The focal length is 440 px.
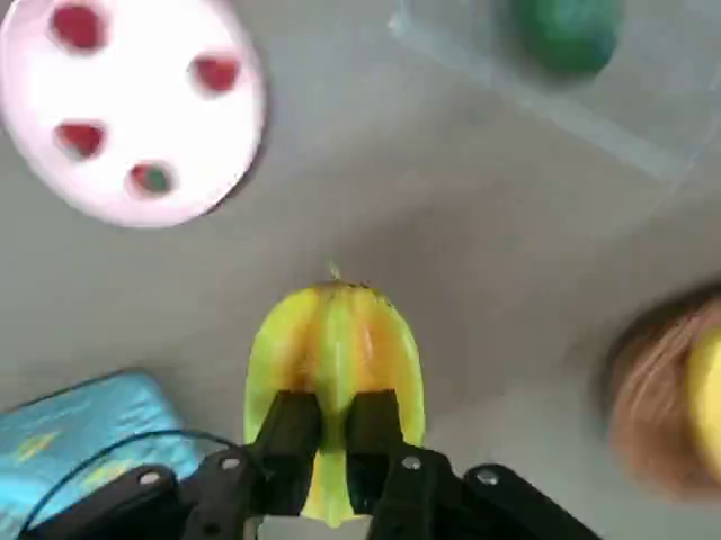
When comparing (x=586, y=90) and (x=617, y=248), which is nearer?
(x=586, y=90)

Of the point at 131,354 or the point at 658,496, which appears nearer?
the point at 131,354

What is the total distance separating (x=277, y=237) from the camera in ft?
1.34

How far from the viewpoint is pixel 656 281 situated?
440 millimetres

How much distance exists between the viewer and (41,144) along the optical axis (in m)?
0.35

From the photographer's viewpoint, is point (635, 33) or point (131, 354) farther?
point (131, 354)

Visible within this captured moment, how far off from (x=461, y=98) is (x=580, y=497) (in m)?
0.50

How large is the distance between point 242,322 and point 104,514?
0.36 metres

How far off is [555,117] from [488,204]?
9.3 centimetres

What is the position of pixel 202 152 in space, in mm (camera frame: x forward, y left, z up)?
(369, 137, 104)

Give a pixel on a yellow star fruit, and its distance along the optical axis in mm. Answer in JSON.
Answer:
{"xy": [335, 372], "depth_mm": 138}

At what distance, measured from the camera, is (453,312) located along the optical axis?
44.3cm

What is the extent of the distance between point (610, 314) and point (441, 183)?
23.0 centimetres

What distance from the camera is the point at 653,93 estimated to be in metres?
0.38

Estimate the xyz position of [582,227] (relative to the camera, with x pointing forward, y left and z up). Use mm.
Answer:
(417, -210, 45)

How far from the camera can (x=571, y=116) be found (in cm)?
38.0

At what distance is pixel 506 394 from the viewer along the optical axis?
0.48 m

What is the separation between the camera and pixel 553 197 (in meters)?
0.41
